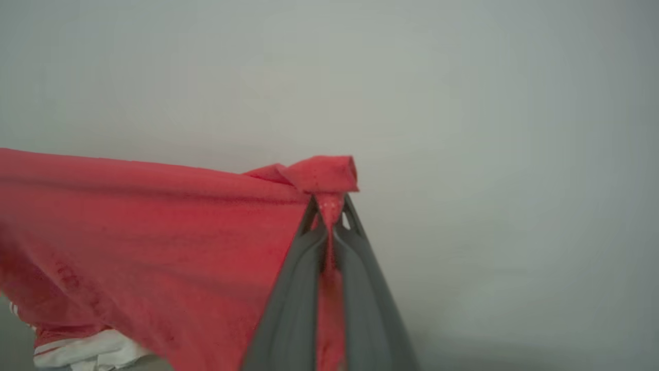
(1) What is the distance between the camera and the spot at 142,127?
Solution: 0.277 metres
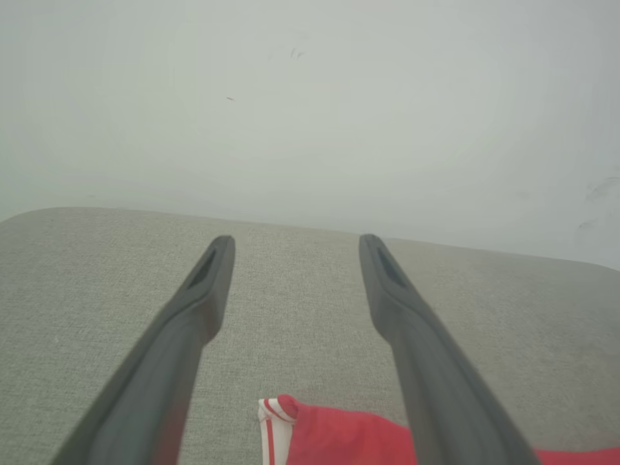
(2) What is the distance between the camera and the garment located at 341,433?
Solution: 0.220 metres
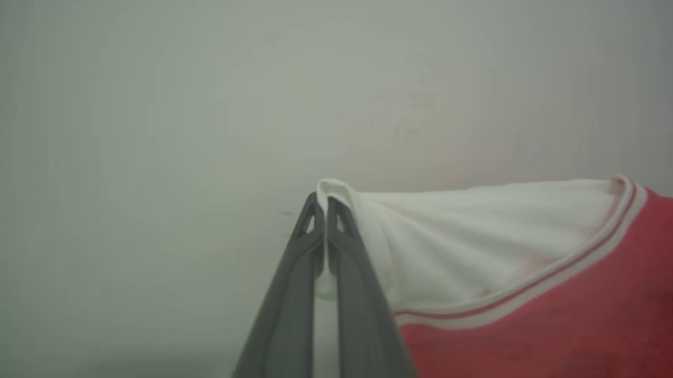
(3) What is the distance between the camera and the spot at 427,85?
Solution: 0.233 metres
